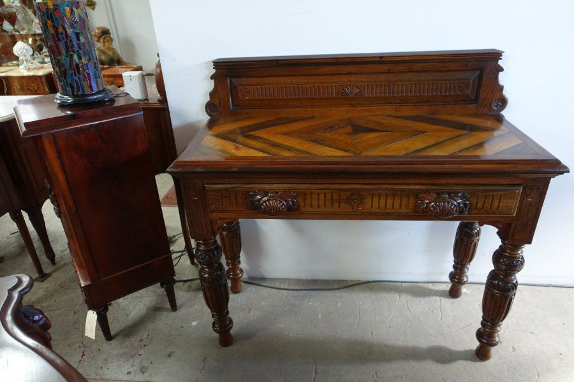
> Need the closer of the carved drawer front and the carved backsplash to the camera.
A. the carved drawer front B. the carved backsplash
A
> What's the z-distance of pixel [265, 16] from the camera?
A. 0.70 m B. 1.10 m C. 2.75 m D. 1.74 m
D
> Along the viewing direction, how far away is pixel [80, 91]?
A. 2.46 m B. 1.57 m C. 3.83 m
B
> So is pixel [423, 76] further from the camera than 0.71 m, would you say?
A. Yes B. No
A
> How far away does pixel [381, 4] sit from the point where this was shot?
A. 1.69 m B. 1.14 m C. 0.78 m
A
